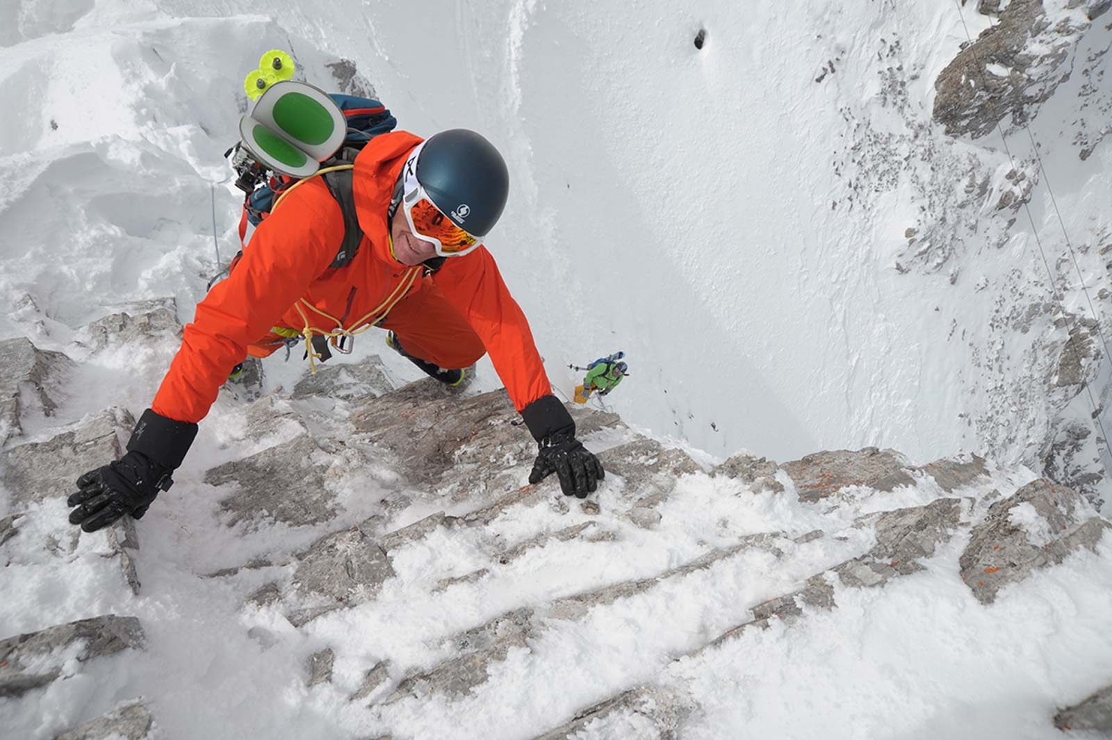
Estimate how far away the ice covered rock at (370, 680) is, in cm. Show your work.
Edges: (350, 698), (389, 663)
Actual size ~ 21.5 cm
Size in pixels = sqrt((389 - 350)**2 + (698 - 663)**2) = 52 px
Focal length ~ 580 px
Depth = focal length * actual size / size in pixels = 580 * 21.5 / 52 = 239.8 cm
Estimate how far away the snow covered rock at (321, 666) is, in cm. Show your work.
Edges: (321, 650), (321, 683)
Actual size ~ 14.0 cm
Size in pixels = 683 - 650 = 33 px
Depth = focal length * actual size / size in pixels = 580 * 14.0 / 33 = 246.1 cm
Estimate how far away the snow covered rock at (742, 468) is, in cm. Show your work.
Edges: (719, 464), (773, 476)
Actual size ~ 33.8 cm
Size in pixels = sqrt((773 - 719)**2 + (476 - 464)**2) = 55 px
Depth = focal length * actual size / size in pixels = 580 * 33.8 / 55 = 356.4 cm
